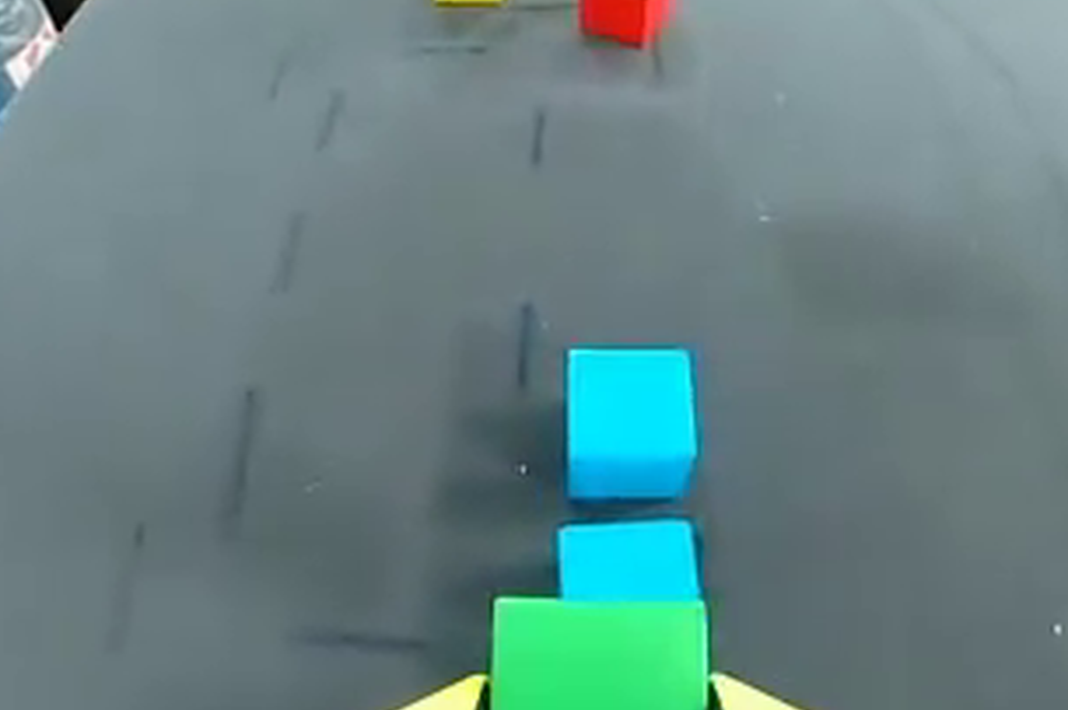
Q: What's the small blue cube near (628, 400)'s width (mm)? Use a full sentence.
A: To fit around the small blue cube near (628, 400), the fingers should spread 30 millimeters.
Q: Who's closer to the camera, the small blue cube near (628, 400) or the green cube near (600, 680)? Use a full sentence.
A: Of the green cube near (600, 680) and the small blue cube near (628, 400), the one nearer the lens is the green cube.
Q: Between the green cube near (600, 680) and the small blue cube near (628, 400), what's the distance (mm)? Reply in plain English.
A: Straight-line distance, the green cube near (600, 680) to the small blue cube near (628, 400): 90 millimeters.
